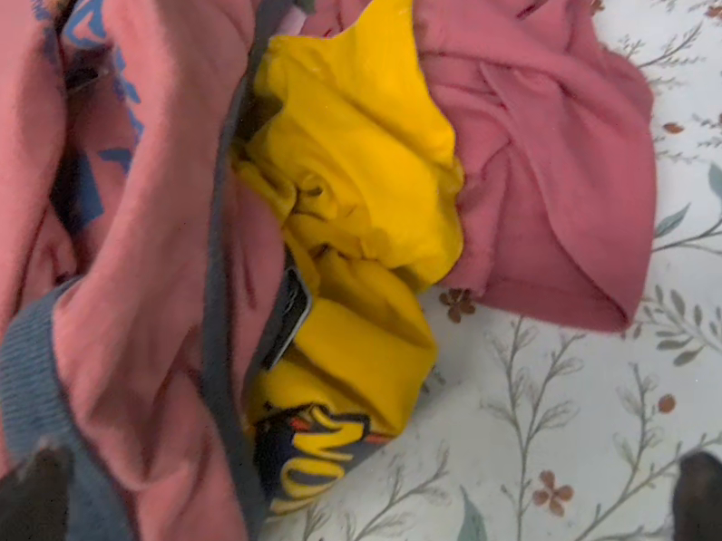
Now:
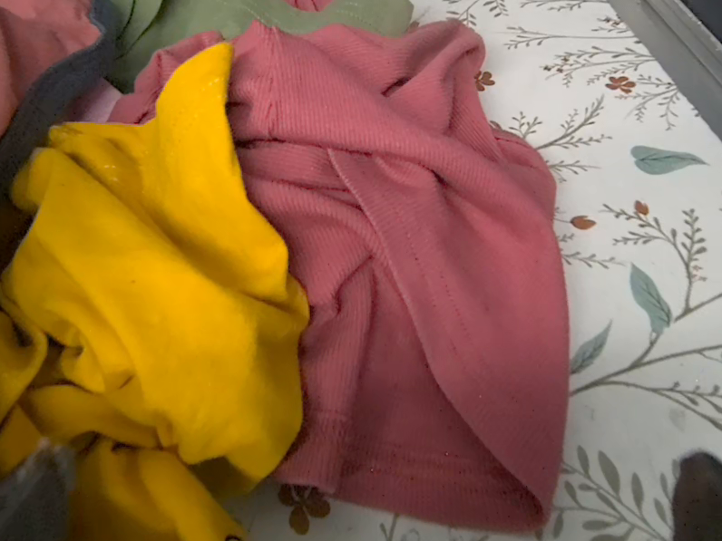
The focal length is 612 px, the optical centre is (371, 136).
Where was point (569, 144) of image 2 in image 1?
[667, 64]
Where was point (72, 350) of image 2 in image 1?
[309, 192]
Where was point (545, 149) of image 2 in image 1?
[646, 67]
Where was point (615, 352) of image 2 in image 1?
[691, 224]
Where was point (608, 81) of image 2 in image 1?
[707, 9]
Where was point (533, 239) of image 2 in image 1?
[633, 138]
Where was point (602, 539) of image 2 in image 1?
[668, 342]
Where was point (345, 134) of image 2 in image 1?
[493, 52]
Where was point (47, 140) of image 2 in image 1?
[268, 48]
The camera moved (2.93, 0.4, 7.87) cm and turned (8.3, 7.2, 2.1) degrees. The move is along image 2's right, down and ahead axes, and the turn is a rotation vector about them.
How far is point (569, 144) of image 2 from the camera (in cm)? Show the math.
Same point in image 1: (667, 64)
Lens distortion: small
With the camera's turn undone = (667, 64) rotated by (-8.3, -7.2, -2.1) degrees = (574, 146)
Parallax in x = 574 − 569 = 5 px, too small to triangulate
Depth by eye ≈ 29.6 cm
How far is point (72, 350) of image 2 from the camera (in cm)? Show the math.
Same point in image 1: (309, 192)
Lens distortion: small, but non-square pixels can throw off triangulation
Depth by eye ≈ 18.1 cm
